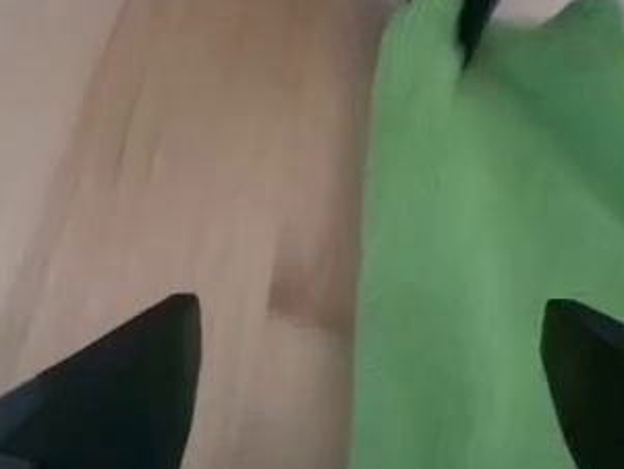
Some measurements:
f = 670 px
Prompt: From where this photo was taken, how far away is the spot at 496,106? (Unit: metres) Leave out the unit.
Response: 0.190

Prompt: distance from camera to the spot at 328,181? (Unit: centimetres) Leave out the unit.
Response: 15.9

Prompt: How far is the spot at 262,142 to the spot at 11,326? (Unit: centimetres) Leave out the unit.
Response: 6.8

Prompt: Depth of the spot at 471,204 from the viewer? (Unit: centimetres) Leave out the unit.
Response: 16.5

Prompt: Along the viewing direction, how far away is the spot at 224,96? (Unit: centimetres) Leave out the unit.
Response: 15.3

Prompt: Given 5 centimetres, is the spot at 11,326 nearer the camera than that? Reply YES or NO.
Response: NO.

